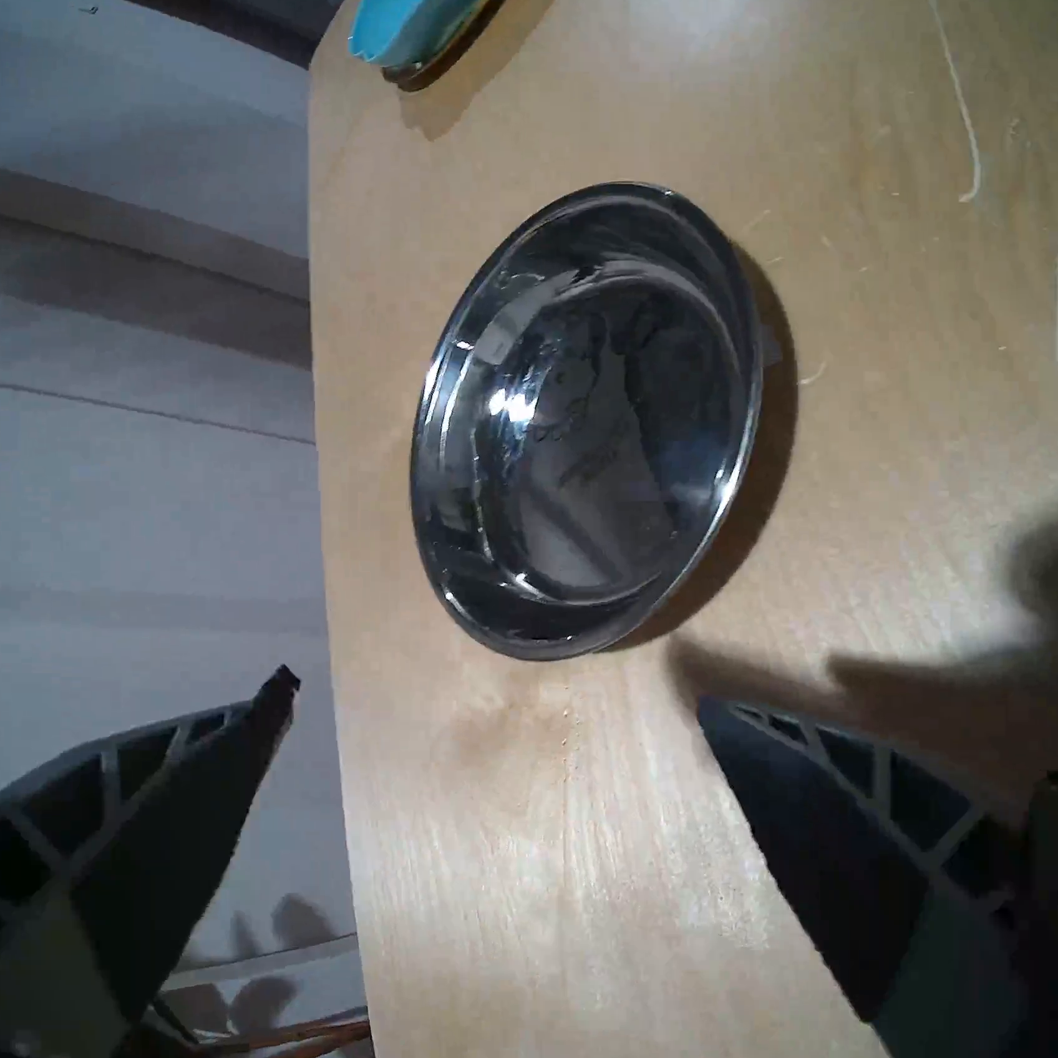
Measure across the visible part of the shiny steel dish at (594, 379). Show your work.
Real size ~ 19.1 cm
Edges: (502, 652), (667, 190)
Size in the image = sqrt((667 - 502)**2 + (652 - 190)**2) = 491 px
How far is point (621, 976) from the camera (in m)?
0.233
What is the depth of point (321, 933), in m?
1.360
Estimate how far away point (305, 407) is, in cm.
201.6
